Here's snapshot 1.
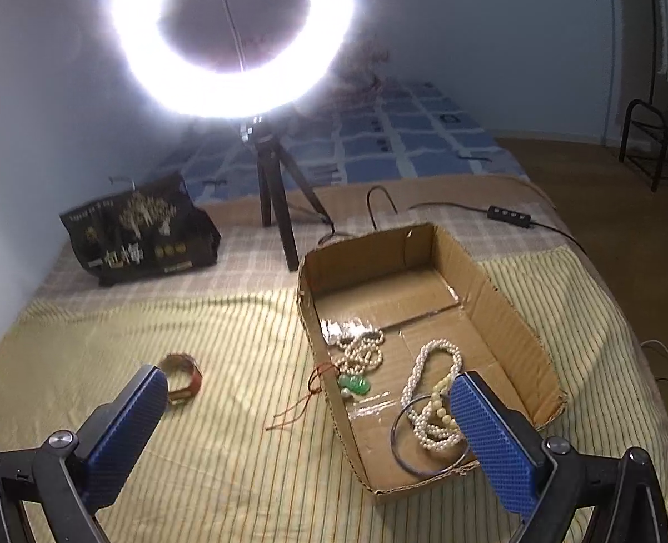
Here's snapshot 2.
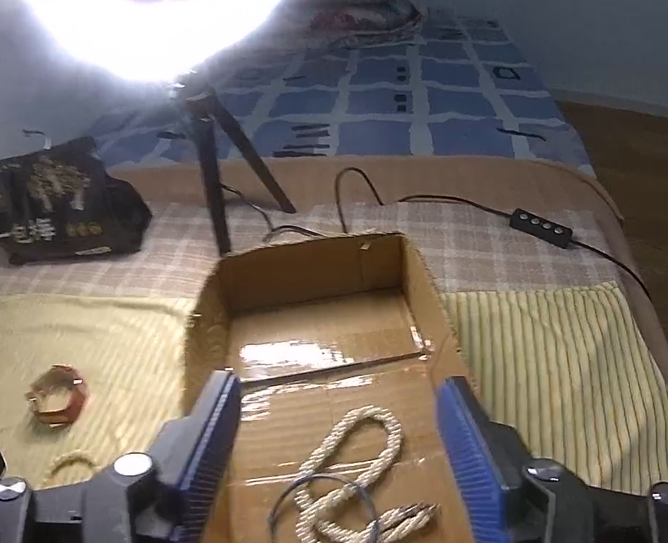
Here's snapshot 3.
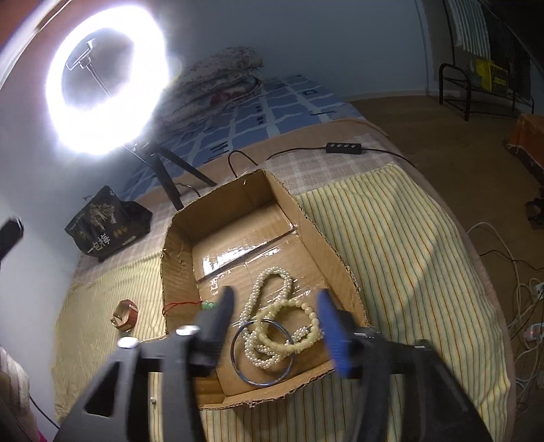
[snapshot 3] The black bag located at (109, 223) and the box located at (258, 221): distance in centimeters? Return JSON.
{"result_cm": 36.7}

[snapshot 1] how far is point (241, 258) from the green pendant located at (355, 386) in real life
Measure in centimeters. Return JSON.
{"result_cm": 27.5}

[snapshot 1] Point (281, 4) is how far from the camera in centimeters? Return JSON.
{"result_cm": 28.4}

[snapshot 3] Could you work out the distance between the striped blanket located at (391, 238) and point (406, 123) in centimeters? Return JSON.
{"result_cm": 122.8}

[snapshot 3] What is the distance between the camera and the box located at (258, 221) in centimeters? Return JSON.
{"result_cm": 30.9}

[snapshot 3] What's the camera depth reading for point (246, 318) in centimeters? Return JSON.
{"result_cm": 21.8}

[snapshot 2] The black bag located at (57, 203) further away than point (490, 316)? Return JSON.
{"result": true}

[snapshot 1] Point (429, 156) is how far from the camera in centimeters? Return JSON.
{"result_cm": 71.6}

